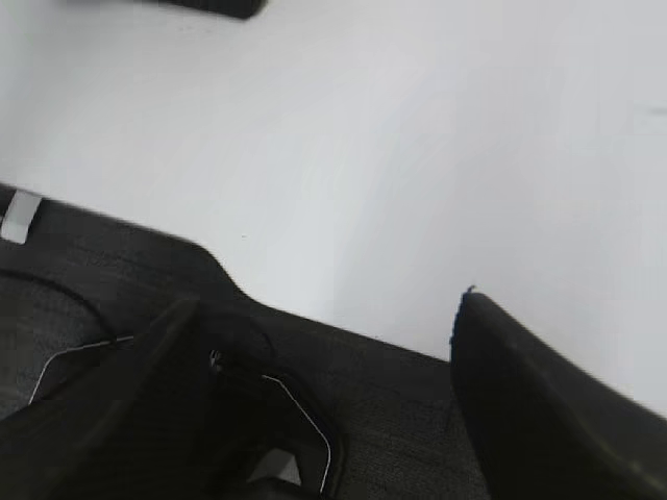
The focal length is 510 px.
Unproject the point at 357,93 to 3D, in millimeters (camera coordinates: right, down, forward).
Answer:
(14, -89, 330)

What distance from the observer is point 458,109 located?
1.059 ft

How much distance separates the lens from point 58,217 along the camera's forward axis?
1037mm

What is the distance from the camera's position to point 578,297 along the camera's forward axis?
29.2cm

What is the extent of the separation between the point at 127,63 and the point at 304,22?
0.122 meters

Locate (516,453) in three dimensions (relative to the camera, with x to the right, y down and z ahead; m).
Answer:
(0.031, 0.038, 0.087)

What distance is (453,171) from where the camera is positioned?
1.031ft

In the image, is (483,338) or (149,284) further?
(149,284)

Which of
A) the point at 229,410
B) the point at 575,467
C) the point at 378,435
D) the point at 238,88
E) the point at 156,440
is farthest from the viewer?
the point at 378,435

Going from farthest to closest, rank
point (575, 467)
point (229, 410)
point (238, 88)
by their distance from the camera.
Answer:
1. point (229, 410)
2. point (238, 88)
3. point (575, 467)

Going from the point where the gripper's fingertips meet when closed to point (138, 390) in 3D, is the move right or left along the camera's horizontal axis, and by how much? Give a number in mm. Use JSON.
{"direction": "left", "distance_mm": 30}

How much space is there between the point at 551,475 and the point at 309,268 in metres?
0.238

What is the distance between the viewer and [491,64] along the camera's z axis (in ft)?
1.077

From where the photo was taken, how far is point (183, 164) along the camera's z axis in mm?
327

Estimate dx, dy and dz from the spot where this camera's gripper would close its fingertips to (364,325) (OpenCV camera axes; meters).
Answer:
(0.018, 0.030, 0.176)

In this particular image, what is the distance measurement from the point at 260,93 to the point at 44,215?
88.9 centimetres

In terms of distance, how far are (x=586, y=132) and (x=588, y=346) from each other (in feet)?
0.418

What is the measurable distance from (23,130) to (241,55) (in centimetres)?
15.2

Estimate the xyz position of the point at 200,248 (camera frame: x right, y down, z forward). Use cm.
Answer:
(-8.4, 1.1, 31.7)

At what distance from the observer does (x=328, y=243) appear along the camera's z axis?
1.016ft

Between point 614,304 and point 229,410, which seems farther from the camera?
point 229,410

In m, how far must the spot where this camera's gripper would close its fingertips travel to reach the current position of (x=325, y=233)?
0.191

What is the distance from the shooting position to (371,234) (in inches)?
12.16

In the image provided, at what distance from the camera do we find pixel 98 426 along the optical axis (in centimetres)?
7.1

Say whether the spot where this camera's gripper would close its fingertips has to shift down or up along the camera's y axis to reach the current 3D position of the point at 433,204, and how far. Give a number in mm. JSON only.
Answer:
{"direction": "up", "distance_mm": 41}

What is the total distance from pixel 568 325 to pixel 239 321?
0.748 metres

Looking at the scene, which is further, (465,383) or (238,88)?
(238,88)
